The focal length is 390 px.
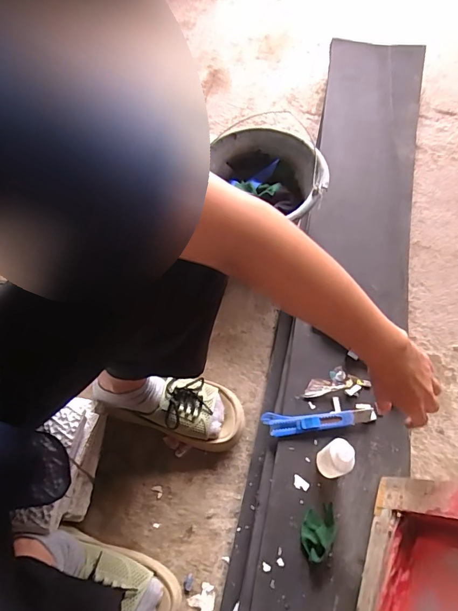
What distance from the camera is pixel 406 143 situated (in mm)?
838

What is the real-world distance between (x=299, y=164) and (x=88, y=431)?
60.1 cm

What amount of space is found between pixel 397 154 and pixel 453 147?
0.22 meters

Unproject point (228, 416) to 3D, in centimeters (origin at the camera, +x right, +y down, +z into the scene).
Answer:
(0.0, 17.4, 60.5)

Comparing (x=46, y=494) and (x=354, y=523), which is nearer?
(x=46, y=494)

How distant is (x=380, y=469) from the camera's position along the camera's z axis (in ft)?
1.79

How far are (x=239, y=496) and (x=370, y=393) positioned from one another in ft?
0.82

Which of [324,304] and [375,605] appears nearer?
[324,304]

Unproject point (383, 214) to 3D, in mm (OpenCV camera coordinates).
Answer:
(311, -183, 778)

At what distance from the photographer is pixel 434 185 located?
878mm

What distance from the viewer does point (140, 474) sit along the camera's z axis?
1.950 feet

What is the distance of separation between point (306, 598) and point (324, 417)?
219mm

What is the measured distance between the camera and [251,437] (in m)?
0.62

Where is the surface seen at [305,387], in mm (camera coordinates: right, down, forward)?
(116, 125, 590)

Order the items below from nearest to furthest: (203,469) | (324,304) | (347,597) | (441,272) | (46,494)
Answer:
(324,304), (46,494), (347,597), (203,469), (441,272)

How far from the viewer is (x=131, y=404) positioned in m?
0.57

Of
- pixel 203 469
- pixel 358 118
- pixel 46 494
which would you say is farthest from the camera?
pixel 358 118

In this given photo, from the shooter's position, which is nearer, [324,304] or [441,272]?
[324,304]

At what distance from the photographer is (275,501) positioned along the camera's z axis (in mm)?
521

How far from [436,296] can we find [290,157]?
1.268ft

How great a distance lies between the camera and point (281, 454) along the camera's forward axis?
1.803 ft

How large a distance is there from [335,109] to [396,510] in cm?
85.8

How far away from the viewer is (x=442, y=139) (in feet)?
3.11
